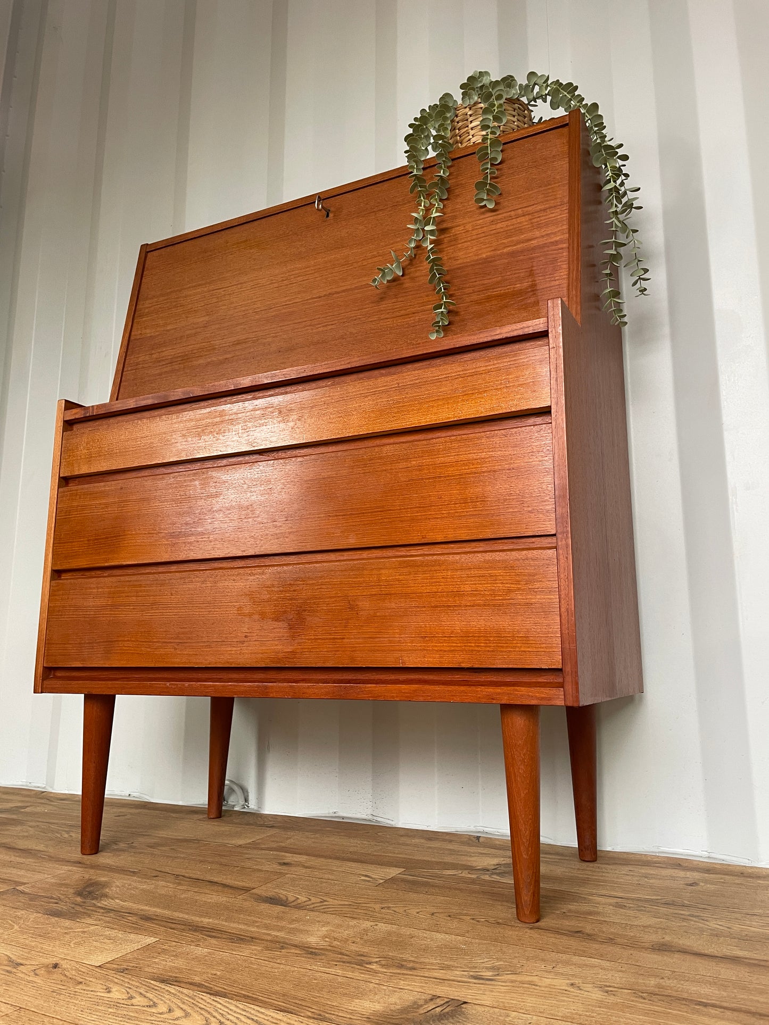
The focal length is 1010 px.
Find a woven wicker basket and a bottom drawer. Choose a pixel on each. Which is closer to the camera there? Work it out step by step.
Woven wicker basket: at (473, 122), depth ≈ 189.0 cm
Bottom drawer: at (316, 612), depth ≈ 160.8 cm
Comparison: 160.8 < 189.0
Closer: bottom drawer
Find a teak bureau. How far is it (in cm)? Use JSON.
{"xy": [361, 477], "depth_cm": 160.7}
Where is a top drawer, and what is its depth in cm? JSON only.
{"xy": [319, 412], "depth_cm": 166.0}
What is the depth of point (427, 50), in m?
2.381
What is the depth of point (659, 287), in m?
1.976
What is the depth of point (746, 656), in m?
1.804
